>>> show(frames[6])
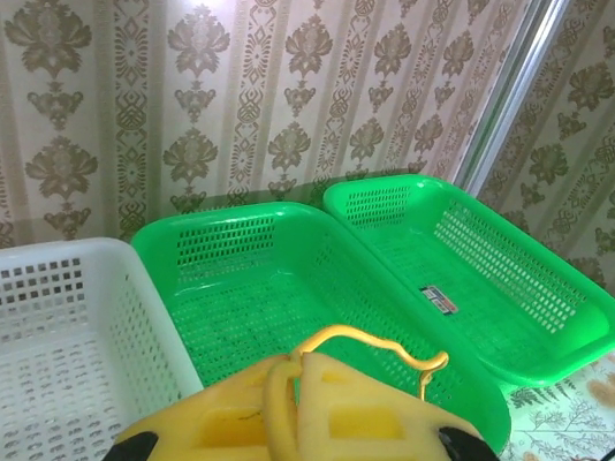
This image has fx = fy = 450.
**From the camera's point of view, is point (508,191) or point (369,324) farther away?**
Point (508,191)

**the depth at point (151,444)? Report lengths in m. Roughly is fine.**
0.06 metres

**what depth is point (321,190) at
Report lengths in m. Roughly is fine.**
0.70 metres

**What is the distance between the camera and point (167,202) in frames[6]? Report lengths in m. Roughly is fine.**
0.55 metres

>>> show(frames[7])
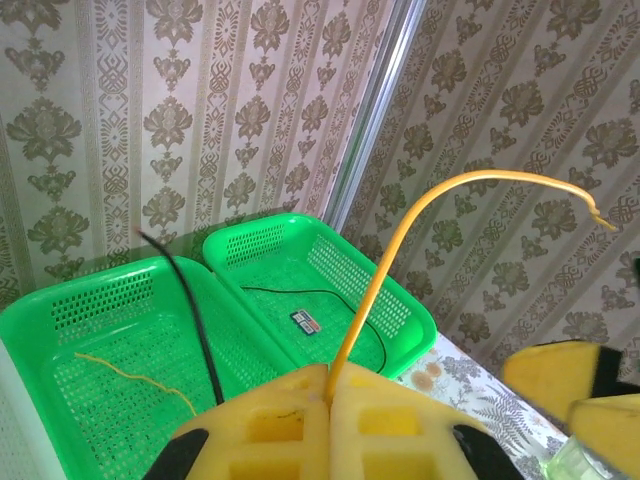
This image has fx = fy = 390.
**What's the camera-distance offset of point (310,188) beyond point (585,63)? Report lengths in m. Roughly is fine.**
0.28 metres

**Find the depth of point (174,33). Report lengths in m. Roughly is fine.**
0.45 metres

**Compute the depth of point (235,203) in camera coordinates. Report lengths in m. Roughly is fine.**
0.70 metres

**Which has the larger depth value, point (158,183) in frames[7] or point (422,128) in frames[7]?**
Point (422,128) in frames[7]

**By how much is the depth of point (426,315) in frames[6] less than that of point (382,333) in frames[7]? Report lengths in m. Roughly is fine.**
0.23 metres

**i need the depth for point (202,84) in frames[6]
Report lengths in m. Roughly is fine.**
0.49 metres

